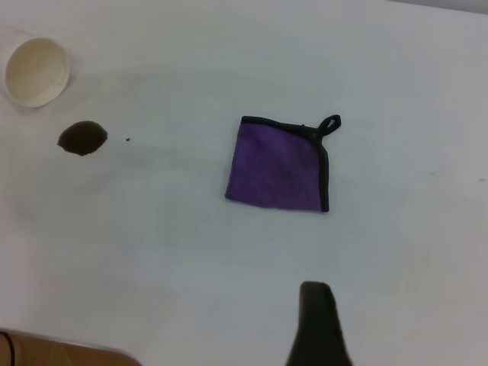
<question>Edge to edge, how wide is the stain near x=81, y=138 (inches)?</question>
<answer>Approximately 2.0 inches.</answer>
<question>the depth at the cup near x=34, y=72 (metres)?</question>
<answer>Close to 0.593 metres.</answer>
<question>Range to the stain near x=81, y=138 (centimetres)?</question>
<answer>Estimated at 57.2 centimetres.</answer>
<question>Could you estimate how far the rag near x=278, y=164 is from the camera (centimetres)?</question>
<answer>The depth is 55.0 centimetres.</answer>
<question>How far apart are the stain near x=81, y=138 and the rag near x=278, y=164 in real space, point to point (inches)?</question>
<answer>Roughly 9.6 inches in a straight line.</answer>
